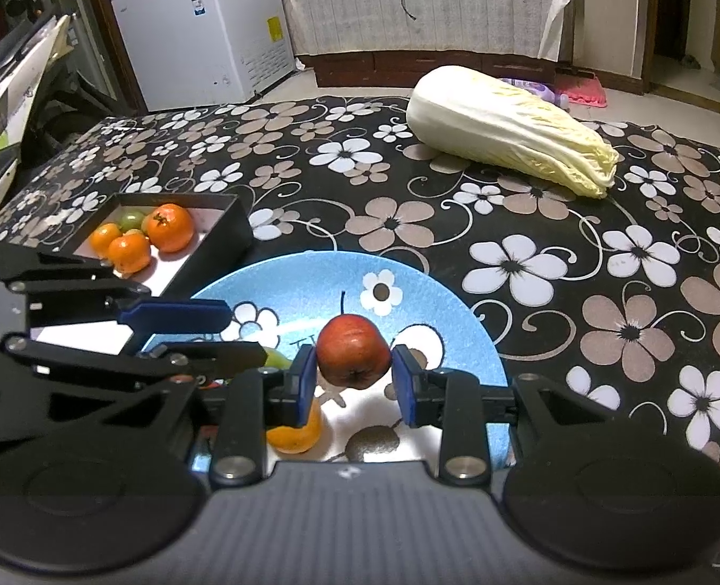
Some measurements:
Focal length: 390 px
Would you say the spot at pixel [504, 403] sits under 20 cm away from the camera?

yep

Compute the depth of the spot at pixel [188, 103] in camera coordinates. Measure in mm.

1840 mm

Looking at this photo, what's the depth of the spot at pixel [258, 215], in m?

0.337 m

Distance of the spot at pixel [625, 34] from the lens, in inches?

49.8 in

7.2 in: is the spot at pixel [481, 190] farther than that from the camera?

yep

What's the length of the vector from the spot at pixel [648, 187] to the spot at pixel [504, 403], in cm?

34.2 cm

